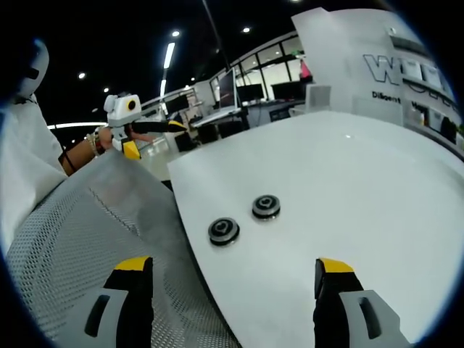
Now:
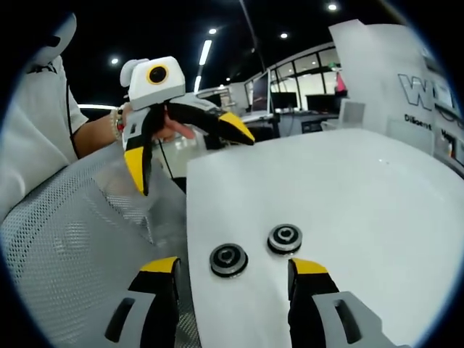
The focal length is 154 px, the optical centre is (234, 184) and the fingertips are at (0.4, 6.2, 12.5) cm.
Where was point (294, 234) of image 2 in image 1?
[273, 201]
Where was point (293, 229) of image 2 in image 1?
[271, 198]
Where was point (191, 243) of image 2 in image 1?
[187, 224]
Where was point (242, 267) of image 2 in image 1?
[236, 234]
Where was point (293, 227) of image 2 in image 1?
[271, 196]
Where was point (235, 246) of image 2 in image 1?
[227, 219]
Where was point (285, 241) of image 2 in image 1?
[266, 207]
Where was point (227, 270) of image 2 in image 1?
[224, 237]
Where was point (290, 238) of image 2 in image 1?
[270, 205]
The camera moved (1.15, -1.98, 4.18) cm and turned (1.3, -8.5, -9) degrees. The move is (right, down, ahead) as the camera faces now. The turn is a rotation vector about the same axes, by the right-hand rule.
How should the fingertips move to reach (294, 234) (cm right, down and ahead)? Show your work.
In image 1: (273, 201)
Lens distortion: too large to triangulate
Estimated depth ≈ 16.7 cm
Right of the camera ≈ 7.3 cm
Down from the camera ≈ 6.0 cm
Offset = (right, down, depth) − fingertips = (7.3, 6.0, 16.7) − (0.4, 6.2, 12.5) = (6.9, -0.2, 4.2) cm
Between the fingers? no
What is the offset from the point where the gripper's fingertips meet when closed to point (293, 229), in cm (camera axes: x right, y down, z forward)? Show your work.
In image 1: (271, 198)
Lens distortion: too large to triangulate
Estimated depth ≈ 17.5 cm
Right of the camera ≈ 7.4 cm
Down from the camera ≈ 5.6 cm
Offset = (right, down, depth) − fingertips = (7.4, 5.6, 17.5) − (0.4, 6.2, 12.5) = (7.0, -0.6, 5.0) cm
Between the fingers? no
